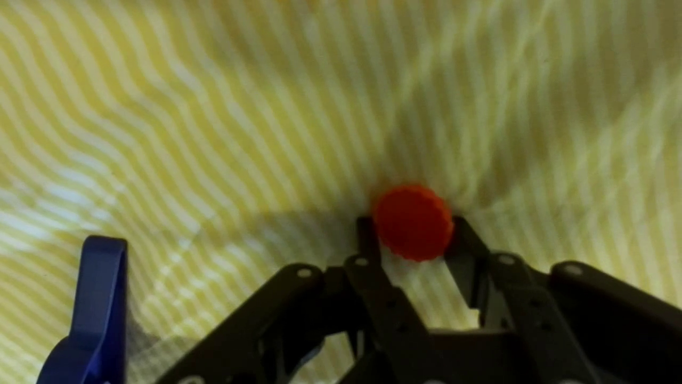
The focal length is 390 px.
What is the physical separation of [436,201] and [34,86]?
0.448 feet

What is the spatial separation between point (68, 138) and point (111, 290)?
0.208ft

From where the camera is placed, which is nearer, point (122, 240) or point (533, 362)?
point (533, 362)

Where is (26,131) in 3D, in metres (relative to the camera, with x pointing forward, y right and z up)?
(0.127, -0.103, 0.021)

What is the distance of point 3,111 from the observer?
0.123 metres

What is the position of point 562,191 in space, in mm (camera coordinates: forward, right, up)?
(150, 84, 1)

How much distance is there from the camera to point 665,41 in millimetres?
120

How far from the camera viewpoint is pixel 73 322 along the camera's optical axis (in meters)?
0.160

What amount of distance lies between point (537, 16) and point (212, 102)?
107mm

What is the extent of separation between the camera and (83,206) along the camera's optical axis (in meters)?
0.144

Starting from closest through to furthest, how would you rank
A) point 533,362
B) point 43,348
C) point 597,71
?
point 533,362, point 597,71, point 43,348

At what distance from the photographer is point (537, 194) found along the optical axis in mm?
151

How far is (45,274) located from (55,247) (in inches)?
0.61

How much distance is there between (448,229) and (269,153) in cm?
7.2

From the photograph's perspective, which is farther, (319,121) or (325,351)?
(325,351)

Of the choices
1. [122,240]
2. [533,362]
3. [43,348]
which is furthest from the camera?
[43,348]

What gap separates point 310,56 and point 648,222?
145 mm

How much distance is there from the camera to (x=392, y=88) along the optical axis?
131 mm

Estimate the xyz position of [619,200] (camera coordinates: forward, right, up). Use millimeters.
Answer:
(152, 107, -2)

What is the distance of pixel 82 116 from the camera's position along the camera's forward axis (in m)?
0.127

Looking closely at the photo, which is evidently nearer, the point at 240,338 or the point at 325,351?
the point at 240,338

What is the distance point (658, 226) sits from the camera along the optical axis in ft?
0.507

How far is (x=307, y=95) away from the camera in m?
0.130
